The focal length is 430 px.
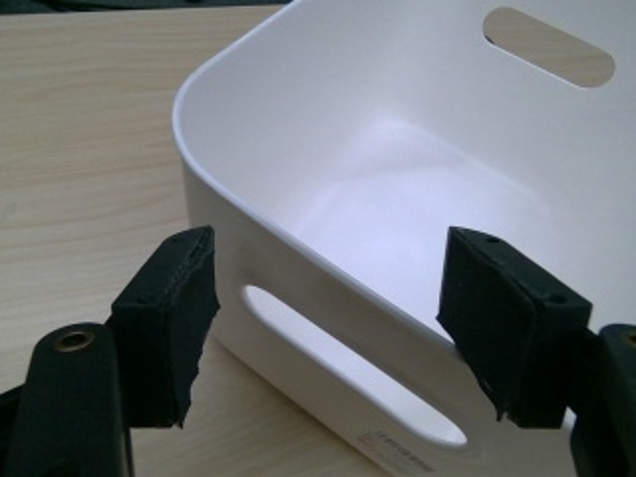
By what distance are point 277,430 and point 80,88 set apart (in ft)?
0.949

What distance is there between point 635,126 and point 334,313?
10.90 inches

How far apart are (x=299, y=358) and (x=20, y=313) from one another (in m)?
0.160

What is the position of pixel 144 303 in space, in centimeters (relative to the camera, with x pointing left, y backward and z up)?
(2.9, -6.9, -1.1)

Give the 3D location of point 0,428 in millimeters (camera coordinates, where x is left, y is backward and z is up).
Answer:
(48, -63, -29)

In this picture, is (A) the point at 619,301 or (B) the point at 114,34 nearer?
(A) the point at 619,301

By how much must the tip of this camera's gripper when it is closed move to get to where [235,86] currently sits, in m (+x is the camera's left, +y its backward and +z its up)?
(0.041, -0.083, 0.077)

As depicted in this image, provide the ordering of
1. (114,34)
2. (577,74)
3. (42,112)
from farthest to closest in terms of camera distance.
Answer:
1. (577,74)
2. (114,34)
3. (42,112)

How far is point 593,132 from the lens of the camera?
30.8 centimetres

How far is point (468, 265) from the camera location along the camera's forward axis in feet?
0.308

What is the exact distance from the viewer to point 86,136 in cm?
29.9

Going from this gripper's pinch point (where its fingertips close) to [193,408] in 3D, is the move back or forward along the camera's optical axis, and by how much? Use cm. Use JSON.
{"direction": "forward", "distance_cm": 10.2}

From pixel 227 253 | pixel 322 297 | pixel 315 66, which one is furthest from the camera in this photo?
pixel 315 66

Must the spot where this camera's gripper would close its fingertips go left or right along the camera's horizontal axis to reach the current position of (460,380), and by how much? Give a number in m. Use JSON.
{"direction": "right", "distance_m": 0.031}

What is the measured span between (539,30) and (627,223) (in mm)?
321

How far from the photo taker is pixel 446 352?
0.101 metres

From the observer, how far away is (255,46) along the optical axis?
7.75 inches

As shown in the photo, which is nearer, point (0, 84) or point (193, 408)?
point (193, 408)

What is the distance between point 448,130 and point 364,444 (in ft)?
0.810

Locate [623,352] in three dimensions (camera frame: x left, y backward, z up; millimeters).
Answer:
(-45, -65, -17)

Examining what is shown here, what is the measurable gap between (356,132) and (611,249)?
0.187 meters

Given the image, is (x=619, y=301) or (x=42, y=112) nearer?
(x=619, y=301)

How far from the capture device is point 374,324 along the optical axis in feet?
0.382

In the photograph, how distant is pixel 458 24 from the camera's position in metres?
0.312

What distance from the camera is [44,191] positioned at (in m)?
0.268

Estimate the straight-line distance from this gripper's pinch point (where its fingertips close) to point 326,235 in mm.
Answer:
171

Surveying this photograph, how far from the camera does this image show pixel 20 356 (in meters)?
0.212
